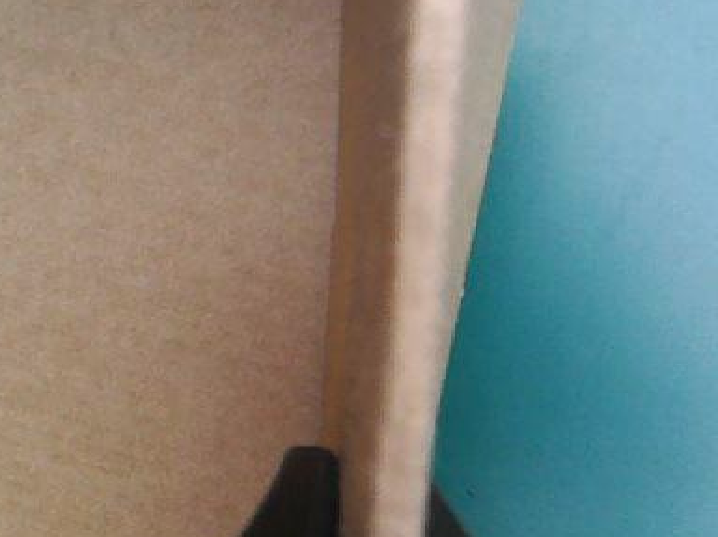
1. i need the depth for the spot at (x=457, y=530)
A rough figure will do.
10 centimeters
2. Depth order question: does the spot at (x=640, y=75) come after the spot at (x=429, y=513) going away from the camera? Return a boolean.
true
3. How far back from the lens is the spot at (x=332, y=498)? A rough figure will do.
10 centimeters
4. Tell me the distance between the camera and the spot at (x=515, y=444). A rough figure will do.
22 centimeters
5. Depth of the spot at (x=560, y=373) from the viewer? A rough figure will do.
22 centimeters
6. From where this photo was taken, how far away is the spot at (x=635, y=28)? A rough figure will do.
22 centimeters
